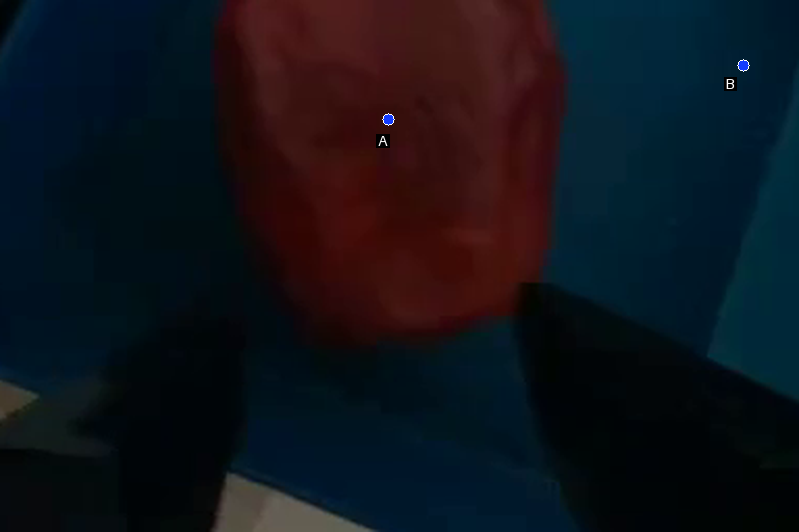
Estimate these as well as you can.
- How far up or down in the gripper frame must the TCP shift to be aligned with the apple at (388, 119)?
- up: 31 mm
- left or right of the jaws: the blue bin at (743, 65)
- right
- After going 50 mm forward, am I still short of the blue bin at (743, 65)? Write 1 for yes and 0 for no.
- 1
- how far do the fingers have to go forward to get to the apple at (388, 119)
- about 7 mm
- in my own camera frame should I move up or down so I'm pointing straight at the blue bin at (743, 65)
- up
